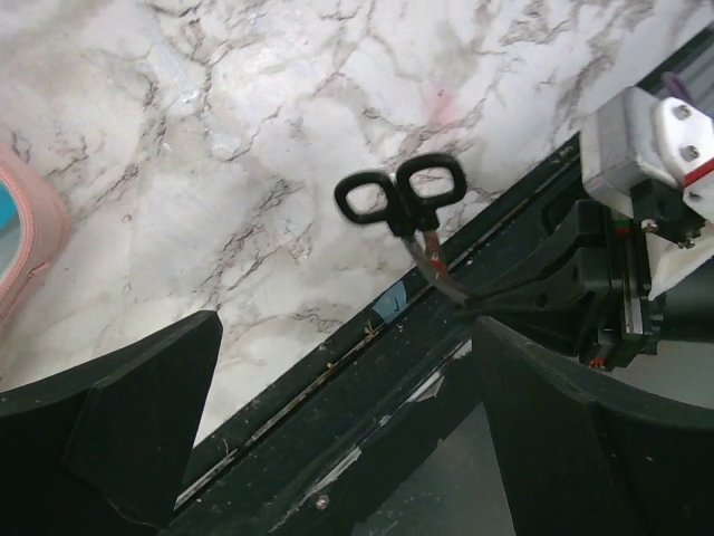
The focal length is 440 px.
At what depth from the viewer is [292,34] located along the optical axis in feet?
0.981

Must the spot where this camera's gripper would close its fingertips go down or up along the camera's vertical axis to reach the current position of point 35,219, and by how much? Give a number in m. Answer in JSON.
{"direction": "up", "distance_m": 0.041}

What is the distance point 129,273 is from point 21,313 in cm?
6.0

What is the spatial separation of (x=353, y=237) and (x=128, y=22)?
0.196 meters

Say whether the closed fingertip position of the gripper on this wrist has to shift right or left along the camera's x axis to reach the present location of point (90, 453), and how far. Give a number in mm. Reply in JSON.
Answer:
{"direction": "left", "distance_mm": 44}

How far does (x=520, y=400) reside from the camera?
4.09 inches

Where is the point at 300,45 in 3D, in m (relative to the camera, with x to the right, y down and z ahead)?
(-0.041, -0.159, 0.302)

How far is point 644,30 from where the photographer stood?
46.6cm

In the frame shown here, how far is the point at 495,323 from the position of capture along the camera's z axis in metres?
0.132

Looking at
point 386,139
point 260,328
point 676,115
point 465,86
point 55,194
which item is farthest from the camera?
point 465,86

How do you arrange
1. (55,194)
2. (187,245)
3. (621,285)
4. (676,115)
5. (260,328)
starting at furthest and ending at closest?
(260,328) → (187,245) → (55,194) → (621,285) → (676,115)

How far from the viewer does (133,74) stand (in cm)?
26.0

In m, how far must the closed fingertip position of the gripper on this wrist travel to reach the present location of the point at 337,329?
0.195

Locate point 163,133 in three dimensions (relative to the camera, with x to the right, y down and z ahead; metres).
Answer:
(-0.123, -0.087, 0.271)

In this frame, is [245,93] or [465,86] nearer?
[245,93]

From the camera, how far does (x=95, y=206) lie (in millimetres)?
259

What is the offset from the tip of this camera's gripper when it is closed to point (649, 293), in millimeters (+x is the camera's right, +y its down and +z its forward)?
(134, -10, 41)

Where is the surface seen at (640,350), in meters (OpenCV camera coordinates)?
(0.141, 0.038, 0.217)

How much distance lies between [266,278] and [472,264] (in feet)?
0.624

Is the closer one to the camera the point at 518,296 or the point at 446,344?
the point at 518,296

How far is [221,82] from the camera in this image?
28.2cm

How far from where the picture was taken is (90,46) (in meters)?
0.249

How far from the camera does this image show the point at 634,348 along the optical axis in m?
0.219

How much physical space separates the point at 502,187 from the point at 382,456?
10.31 inches

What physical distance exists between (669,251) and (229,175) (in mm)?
250

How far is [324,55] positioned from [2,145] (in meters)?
0.204
